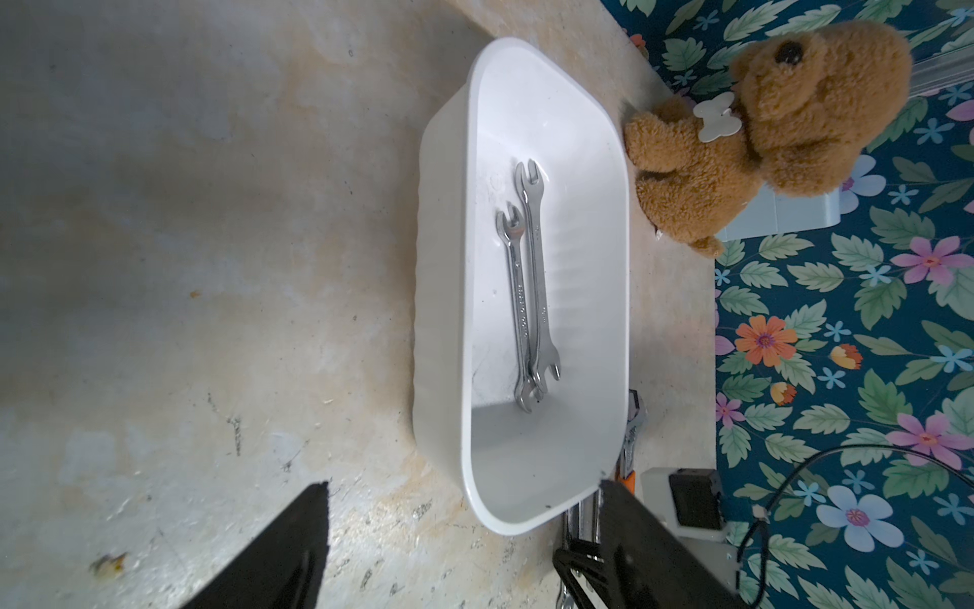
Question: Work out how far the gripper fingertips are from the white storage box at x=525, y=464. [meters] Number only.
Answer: 0.146

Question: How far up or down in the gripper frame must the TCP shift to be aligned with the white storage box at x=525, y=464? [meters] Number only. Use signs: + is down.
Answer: +0.105

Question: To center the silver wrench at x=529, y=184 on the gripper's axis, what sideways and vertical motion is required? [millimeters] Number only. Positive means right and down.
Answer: [+42, -46]

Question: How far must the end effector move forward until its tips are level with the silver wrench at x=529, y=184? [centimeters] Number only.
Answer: 21.7

